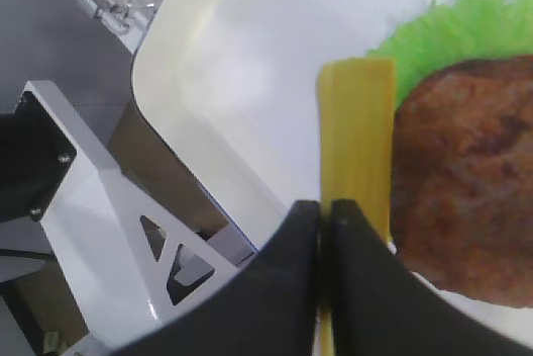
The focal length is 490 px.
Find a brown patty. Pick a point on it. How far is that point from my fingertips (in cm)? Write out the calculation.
Where the fingertips would meet: pixel (323, 236), depth ≈ 12.2 cm
Brown patty: pixel (519, 170), depth ≈ 16.5 cm
Ahead = object depth − fingertip depth = 16.5 − 12.2 = 4.3 cm
Right of the fingertips ≈ 6.5 cm
Down from the fingertips ≈ -1.4 cm
Straight-line distance = √(ahead² + right² + down²) = √(4.3² + 6.5² + (-1.4)²) = 7.9 cm
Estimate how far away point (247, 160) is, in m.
0.278
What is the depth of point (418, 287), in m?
0.078
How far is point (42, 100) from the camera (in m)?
0.439
